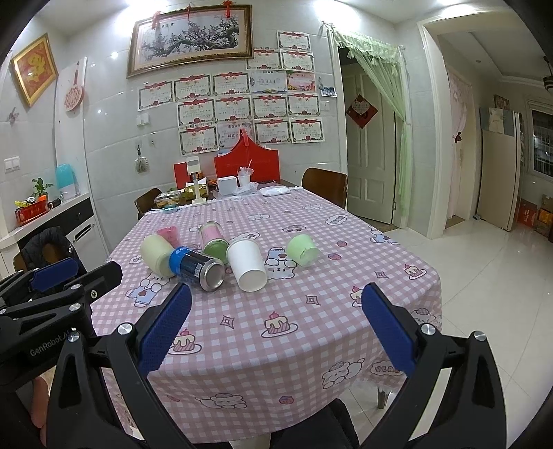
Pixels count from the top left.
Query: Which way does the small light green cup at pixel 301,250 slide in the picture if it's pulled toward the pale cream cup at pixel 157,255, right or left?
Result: Left
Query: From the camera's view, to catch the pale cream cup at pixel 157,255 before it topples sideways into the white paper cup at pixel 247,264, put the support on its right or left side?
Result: Right
